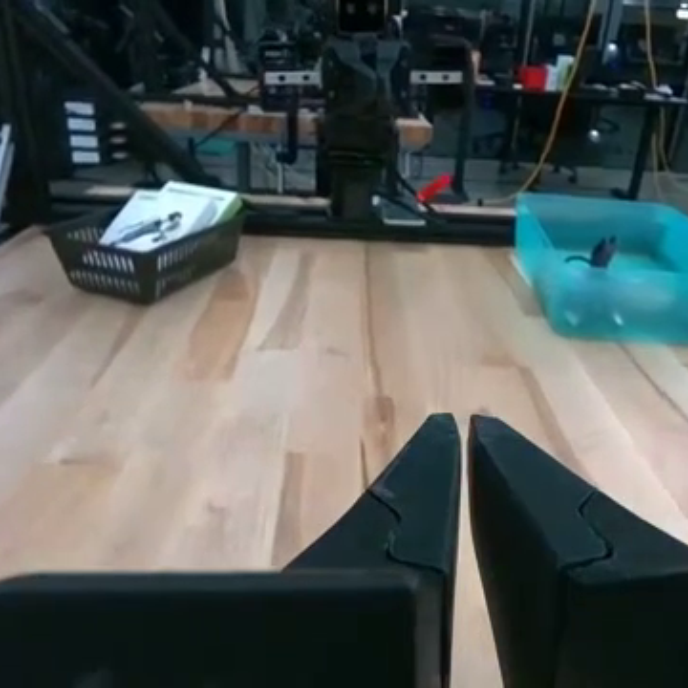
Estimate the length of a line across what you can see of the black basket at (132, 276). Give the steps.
True span: about 15.1 cm
Edges: (60, 258), (234, 256)
Span in pixels = sqrt((234 - 60)^2 + (258 - 256)^2) = 174 px
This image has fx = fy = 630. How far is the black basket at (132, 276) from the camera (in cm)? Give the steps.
Distance = focal length * true span / span in pixels = 630 * 15.1 / 174 = 54.7 cm
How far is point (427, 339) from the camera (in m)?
0.511
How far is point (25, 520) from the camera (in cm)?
30.0
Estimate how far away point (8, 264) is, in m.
0.573
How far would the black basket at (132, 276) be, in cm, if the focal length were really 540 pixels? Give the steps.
Distance = focal length * true span / span in pixels = 540 * 15.1 / 174 = 46.9 cm
